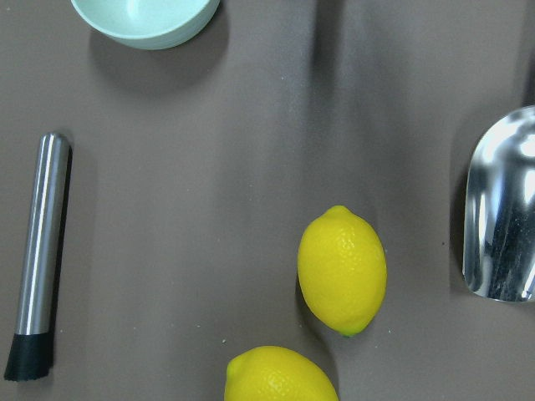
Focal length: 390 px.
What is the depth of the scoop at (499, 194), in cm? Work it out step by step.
True span ≈ 13.8 cm
Opposite edges: (499, 121), (499, 299)
Span in the image = 299 − 121 = 178 px
Distance = focal length × true span ÷ span in the image = 390 × 13.8 ÷ 178 = 30.2 cm
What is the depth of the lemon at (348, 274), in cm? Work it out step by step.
True span ≈ 7.0 cm
Opposite edges: (302, 239), (382, 301)
Span in the image = √((382 − 302)² + (301 − 239)²) = 101 px
Distance = focal length × true span ÷ span in the image = 390 × 7.0 ÷ 101 = 27.0 cm
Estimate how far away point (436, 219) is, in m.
0.32
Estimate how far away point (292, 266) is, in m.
0.33
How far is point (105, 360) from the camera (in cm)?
32.8
